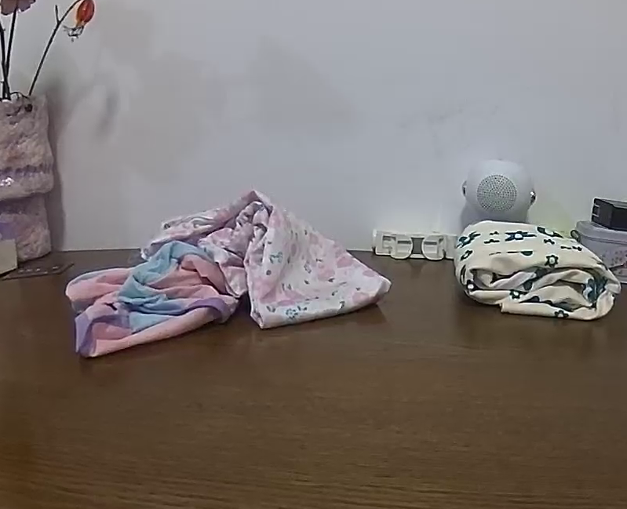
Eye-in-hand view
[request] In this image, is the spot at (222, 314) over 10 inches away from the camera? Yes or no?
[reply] Yes
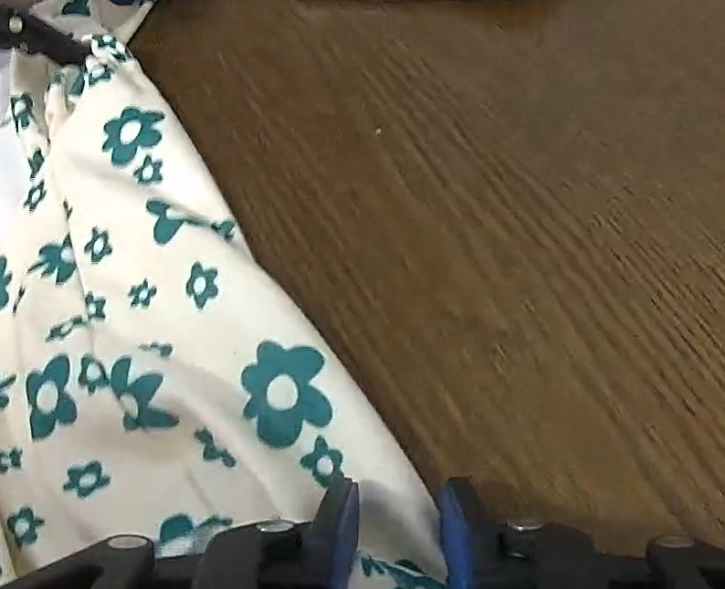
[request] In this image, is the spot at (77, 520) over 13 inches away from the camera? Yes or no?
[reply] No
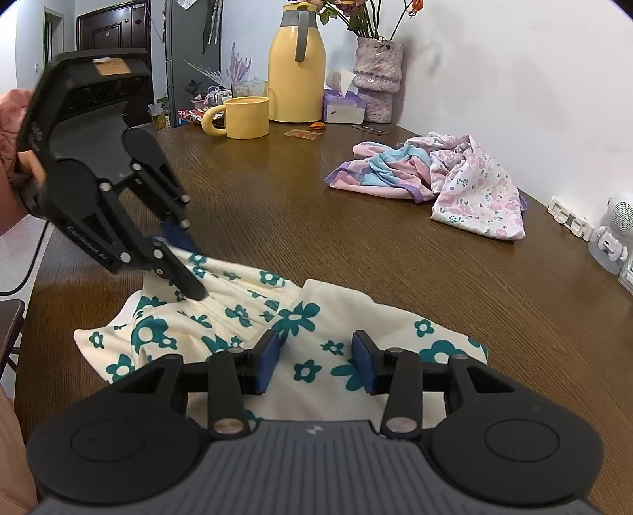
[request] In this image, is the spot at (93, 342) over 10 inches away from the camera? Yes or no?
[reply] No
